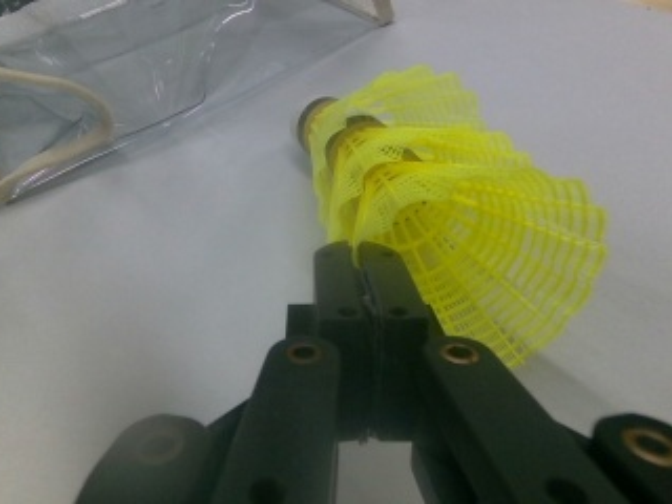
please estimate depth for the point at column 349, row 301
A) 8.6 centimetres
B) 12.3 centimetres
A
Work out how far the point at column 368, row 74 is from the camera's viewpoint.
A) 24.7 centimetres
B) 50.1 centimetres
A
What distance is the point at column 452, row 53 from the camera at?
A) 12.5 centimetres
B) 25.0 centimetres
C) 6.3 centimetres
B
Let me check the distance from the point at column 452, row 53 to the point at column 505, row 343.
A) 12.5 centimetres
B) 26.2 centimetres
C) 18.1 centimetres
C
The point at column 221, row 276 closer than the point at column 505, row 343?
A) No
B) Yes
A
Please tell me the depth of the point at column 38, row 129 as seen from the camera.
A) 50.3 centimetres
B) 24.3 centimetres
C) 11.7 centimetres
B
